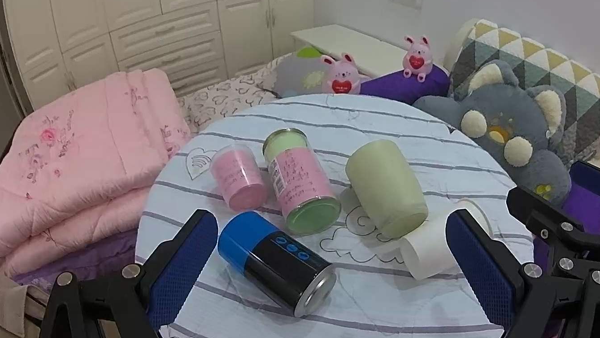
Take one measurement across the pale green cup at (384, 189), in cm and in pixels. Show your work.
Actual size ~ 7.0 cm
Endpoints: (360, 202), (414, 174)
Size in pixels = sqrt((414 - 360)**2 + (202 - 174)**2) = 61 px
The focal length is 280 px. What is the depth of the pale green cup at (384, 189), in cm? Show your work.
Depth = focal length * actual size / size in pixels = 280 * 7.0 / 61 = 32.1 cm
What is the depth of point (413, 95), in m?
0.921
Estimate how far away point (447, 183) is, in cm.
37.3
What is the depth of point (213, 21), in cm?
170.3
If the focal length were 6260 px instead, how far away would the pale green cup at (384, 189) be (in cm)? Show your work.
Depth = focal length * actual size / size in pixels = 6260 * 7.0 / 61 = 718.4 cm
